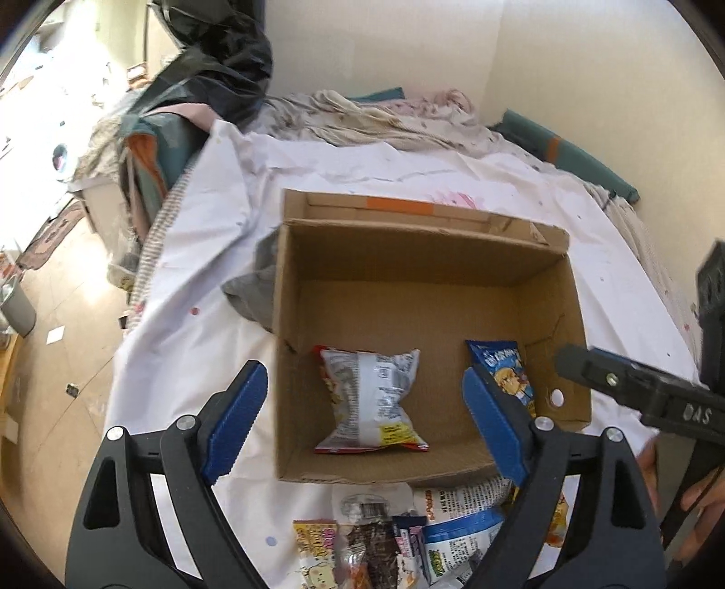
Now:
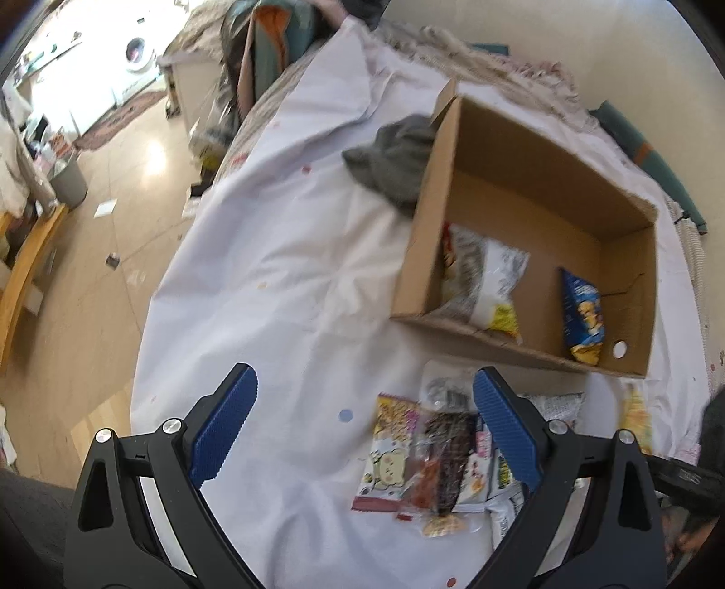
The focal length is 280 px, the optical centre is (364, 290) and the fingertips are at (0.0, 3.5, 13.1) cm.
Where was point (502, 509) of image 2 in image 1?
[450, 587]
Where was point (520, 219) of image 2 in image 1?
[407, 309]
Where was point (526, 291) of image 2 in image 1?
[425, 387]
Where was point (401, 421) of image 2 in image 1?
[318, 541]
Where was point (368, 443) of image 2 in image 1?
[297, 561]
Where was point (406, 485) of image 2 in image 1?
[341, 588]
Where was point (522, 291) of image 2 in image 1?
[418, 390]
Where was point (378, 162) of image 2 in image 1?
[249, 294]
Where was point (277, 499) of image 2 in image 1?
out of view
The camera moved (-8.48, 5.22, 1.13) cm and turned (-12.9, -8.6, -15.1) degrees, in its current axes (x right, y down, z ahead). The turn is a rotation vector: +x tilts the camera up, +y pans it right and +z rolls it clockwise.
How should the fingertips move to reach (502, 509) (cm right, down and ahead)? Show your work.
Match in image 1: (450, 587)
Lens distortion: too large to triangulate
Depth ≈ 15.6 cm
Right of the camera ≈ 11.5 cm
Down from the camera ≈ 18.2 cm
Offset = (right, down, depth) − fingertips = (11.5, 18.2, 15.6) − (0.0, 3.5, 13.1) = (11.5, 14.7, 2.5) cm
Is that point where the fingertips would close? no
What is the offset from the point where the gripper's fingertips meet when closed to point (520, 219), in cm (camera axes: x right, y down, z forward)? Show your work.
Match in image 1: (407, 309)
Lens distortion: too large to triangulate
Depth ≈ 27.1 cm
Right of the camera ≈ 17.6 cm
Down from the camera ≈ -8.0 cm
Offset = (right, down, depth) − fingertips = (17.6, -8.0, 27.1) − (0.0, 3.5, 13.1) = (17.6, -11.5, 14.0) cm
Is that point where the fingertips would close? no
